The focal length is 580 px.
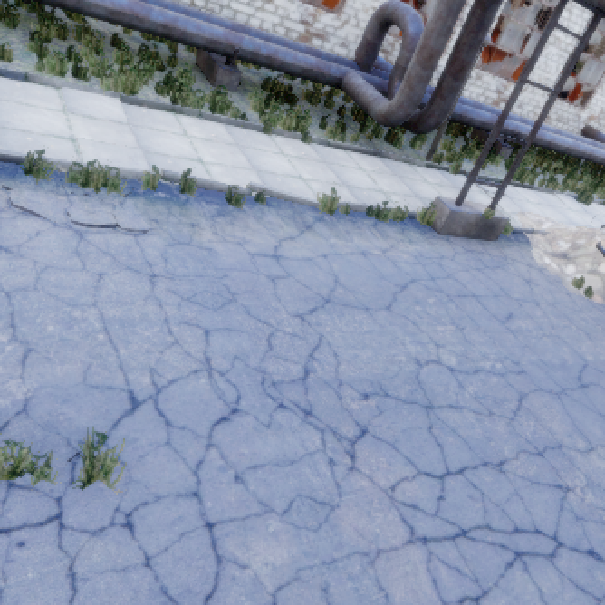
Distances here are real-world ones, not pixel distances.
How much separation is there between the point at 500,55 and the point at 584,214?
11882mm

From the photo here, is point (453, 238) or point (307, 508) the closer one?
point (307, 508)

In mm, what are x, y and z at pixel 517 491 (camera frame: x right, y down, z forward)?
(2449, 2156, 6270)

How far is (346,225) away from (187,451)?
6.05 m

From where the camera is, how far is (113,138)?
1013cm

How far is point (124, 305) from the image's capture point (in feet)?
22.4

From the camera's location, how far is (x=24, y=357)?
5.79 metres

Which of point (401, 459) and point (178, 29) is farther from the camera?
point (178, 29)

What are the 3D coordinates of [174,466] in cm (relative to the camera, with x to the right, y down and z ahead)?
(-107, 143, 527)

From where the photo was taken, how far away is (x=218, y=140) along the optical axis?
458 inches

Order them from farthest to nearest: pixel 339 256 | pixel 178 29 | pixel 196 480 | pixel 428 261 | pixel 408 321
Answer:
pixel 178 29, pixel 428 261, pixel 339 256, pixel 408 321, pixel 196 480

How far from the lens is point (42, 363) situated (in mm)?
5798

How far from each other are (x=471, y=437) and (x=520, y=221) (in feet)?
29.3

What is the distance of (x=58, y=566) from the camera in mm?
4339

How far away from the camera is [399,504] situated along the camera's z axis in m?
5.64

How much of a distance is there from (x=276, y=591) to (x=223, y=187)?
678 cm

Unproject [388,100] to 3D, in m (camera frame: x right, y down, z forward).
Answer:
(2.15, -4.90, 13.98)

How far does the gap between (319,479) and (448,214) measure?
7.31 metres

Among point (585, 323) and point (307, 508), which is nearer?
point (307, 508)

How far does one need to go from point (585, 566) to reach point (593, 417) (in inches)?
113

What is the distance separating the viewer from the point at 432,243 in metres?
11.2

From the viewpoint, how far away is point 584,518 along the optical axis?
624 centimetres

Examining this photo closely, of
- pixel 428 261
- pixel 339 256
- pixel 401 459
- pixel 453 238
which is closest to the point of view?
pixel 401 459
